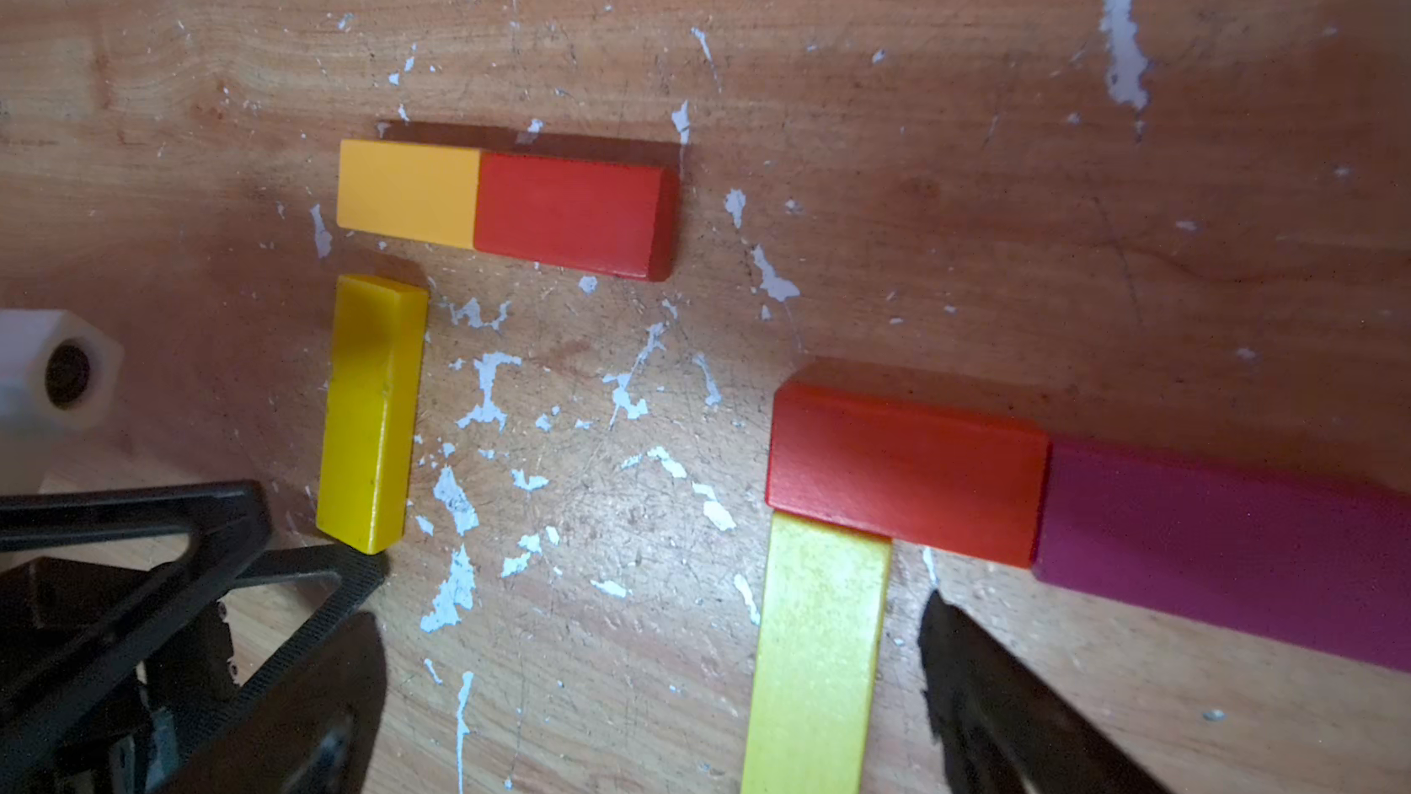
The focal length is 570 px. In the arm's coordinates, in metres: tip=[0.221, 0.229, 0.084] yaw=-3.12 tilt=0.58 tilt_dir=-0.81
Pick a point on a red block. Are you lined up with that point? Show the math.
Red block: pixel (578, 214)
Spot straight below the gripper: (759, 498)
Error right in the image ≈ -0.049 m
Error up in the image ≈ 0.074 m
Image right, in the arm's axes = (cos(yaw), sin(yaw)) = (cos(-3.12), sin(-3.12)) = (-1.000, -0.022)
Image up, in the arm's axes = (-sin(yaw), cos(yaw)) = (0.022, -1.000)
Move = error right × image right + error up × image up = -0.049 × (-1.000, -0.022) + 0.074 × (0.022, -1.000) = (0.051, -0.073) m
Target = tip + move = (0.221, 0.229) + (0.051, -0.073) = (0.272, 0.156) m
Distance to move = √(0.051² + (-0.073)²) = 0.089 m
Lined up (within 0.02 m)? 0.089 ≥ 0.02, so no
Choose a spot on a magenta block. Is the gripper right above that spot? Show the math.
Magenta block: pixel (1307, 562)
Spot straight below the gripper: (759, 498)
Error right in the image ≈ 0.106 m
Error up in the image ≈ 0.009 m, after correcting for the viewing angle (in raw pixels, the point is below the landing spot)
Image right, in the arm's axes = (cos(yaw), sin(yaw)) = (cos(-3.12), sin(-3.12)) = (-1.000, -0.022)
Image up, in the arm's axes = (-sin(yaw), cos(yaw)) = (0.022, -1.000)
Move = error right × image right + error up × image up = 0.106 × (-1.000, -0.022) + 0.009 × (0.022, -1.000) = (-0.106, -0.011) m
Target = tip + move = (0.221, 0.229) + (-0.106, -0.011) = (0.115, 0.218) m
Distance to move = √((-0.106)² + (-0.011)²) = 0.107 m
Lined up (within 0.02 m)? 0.107 ≥ 0.02, so no
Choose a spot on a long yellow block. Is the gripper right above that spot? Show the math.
Long yellow block: pixel (409, 190)
Spot straight below the gripper: (759, 498)
Error right in the image ≈ -0.113 m
Error up in the image ≈ 0.084 m
Image right, in the arm's axes = (cos(yaw), sin(yaw)) = (cos(-3.12), sin(-3.12)) = (-1.000, -0.022)
Image up, in the arm's axes = (-sin(yaw), cos(yaw)) = (0.022, -1.000)
Move = error right × image right + error up × image up = -0.113 × (-1.000, -0.022) + 0.084 × (0.022, -1.000) = (0.115, -0.082) m
Target = tip + move = (0.221, 0.229) + (0.115, -0.082) = (0.336, 0.147) m
Distance to move = √(0.115² + (-0.082)²) = 0.141 m
Lined up (within 0.02 m)? 0.141 ≥ 0.02, so no
